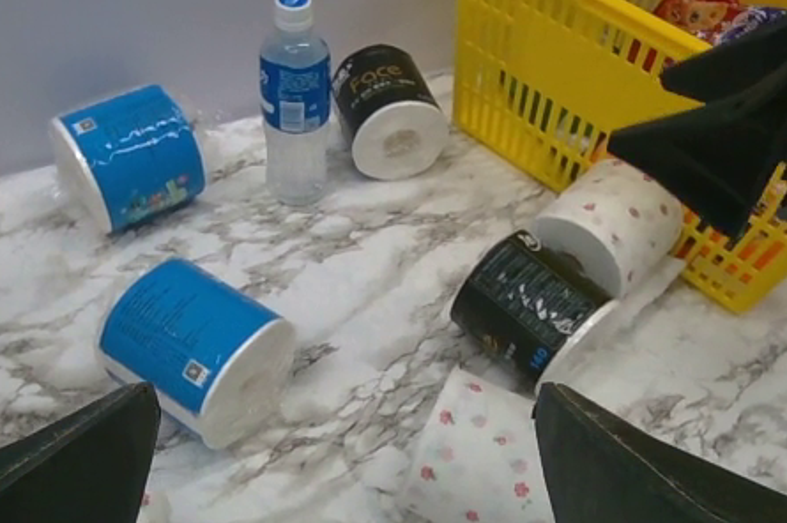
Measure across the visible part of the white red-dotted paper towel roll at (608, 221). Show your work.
Physical span ≈ 10.2 cm
Opposite edges: (568, 189), (658, 261)
Span in the image = √((658 − 568)² + (261 − 189)²) = 115 px
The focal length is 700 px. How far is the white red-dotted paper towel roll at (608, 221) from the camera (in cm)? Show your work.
Depth = focal length × physical span / span in the image = 700 × 10.2 / 115 = 62.1 cm
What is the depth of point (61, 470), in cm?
10.6
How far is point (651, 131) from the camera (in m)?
0.33
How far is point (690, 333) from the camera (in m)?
0.65
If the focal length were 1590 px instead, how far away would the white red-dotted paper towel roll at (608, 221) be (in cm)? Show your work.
Depth = focal length × physical span / span in the image = 1590 × 10.2 / 115 = 141.0 cm
